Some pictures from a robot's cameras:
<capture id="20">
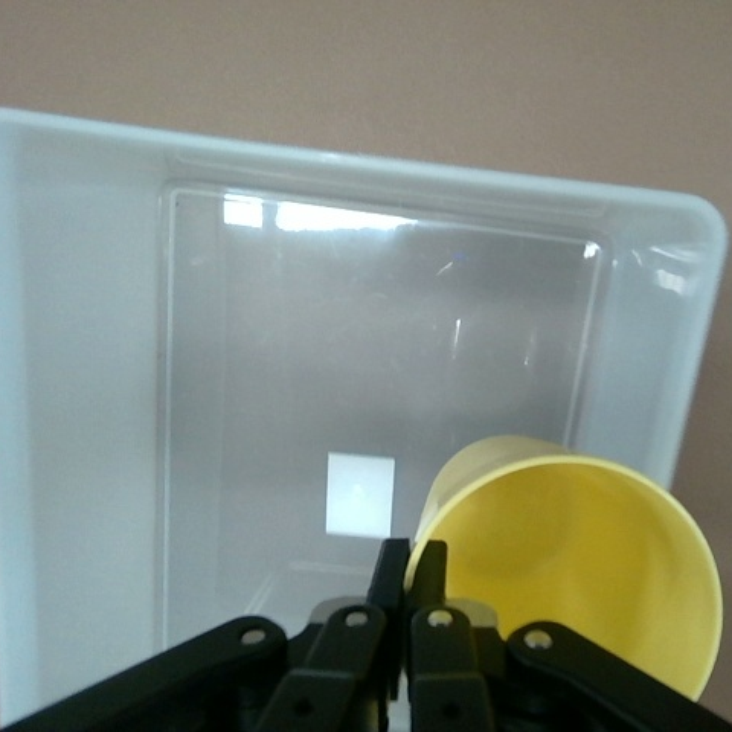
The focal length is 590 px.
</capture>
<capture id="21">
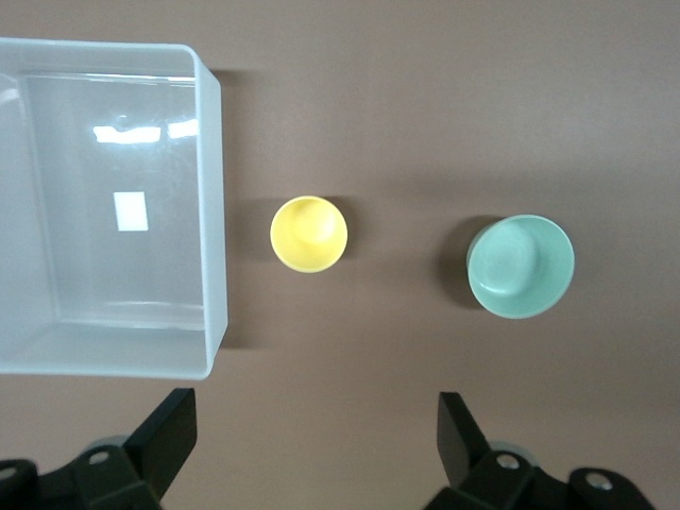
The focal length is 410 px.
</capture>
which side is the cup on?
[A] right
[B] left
[A] right

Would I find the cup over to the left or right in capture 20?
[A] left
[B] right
[B] right

